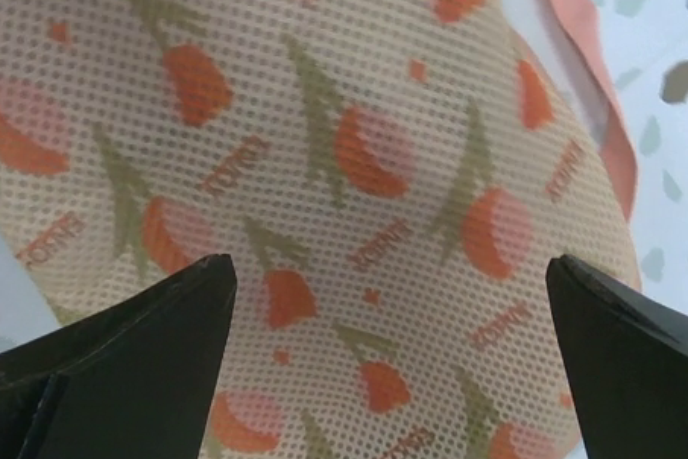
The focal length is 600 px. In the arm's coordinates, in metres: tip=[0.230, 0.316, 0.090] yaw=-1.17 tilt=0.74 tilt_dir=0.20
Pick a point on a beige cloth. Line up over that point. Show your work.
Beige cloth: pixel (190, 37)
Going straight down, the gripper lands at: (370, 234)
Offset right in the picture ≈ -0.048 m
Offset up in the picture ≈ 0.056 m
Picture right, in the arm's axes = (cos(yaw), sin(yaw)) = (cos(-1.17), sin(-1.17)) = (0.390, -0.921)
Picture up, in the arm's axes = (-sin(yaw), cos(yaw)) = (0.921, 0.390)
Move = offset right * picture right + offset up * picture up = -0.048 * (0.390, -0.921) + 0.056 * (0.921, 0.390) = (0.033, 0.066) m
Target = tip + move = (0.230, 0.316) + (0.033, 0.066) = (0.263, 0.382) m
Distance to move = sqrt(0.033^2 + 0.066^2) = 0.074 m
Lined up before the move (within 0.02 m)? 0.074 >= 0.02, so no
